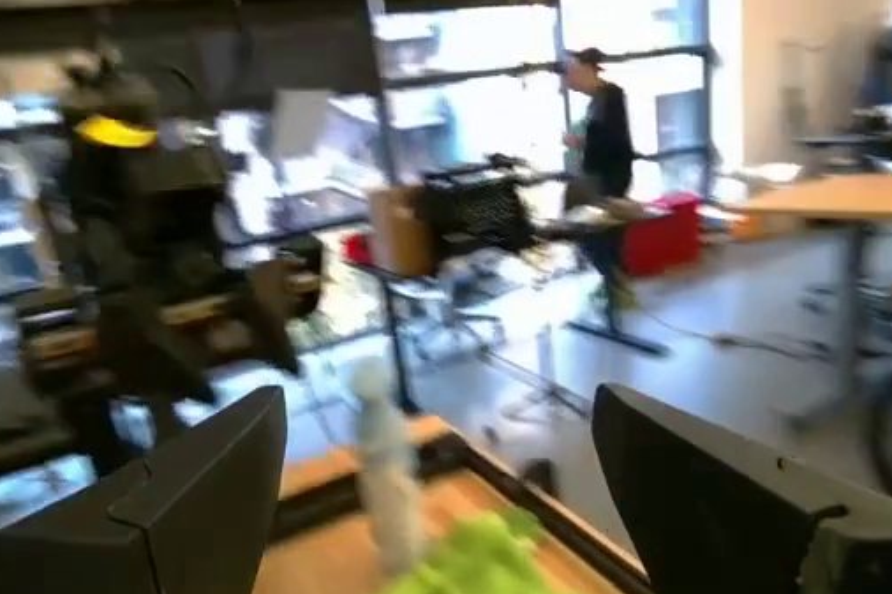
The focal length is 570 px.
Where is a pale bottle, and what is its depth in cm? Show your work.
Pixel: (388, 455)
Edges: (358, 471), (417, 462)
Apparent size = sqrt((417 - 358)^2 + (471 - 462)^2) = 60 px
Real size: about 6.2 cm
Distance = focal length * real size / apparent size = 570 * 6.2 / 60 = 58.9 cm
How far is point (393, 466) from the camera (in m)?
0.578
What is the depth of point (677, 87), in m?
4.579
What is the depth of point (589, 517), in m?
1.993
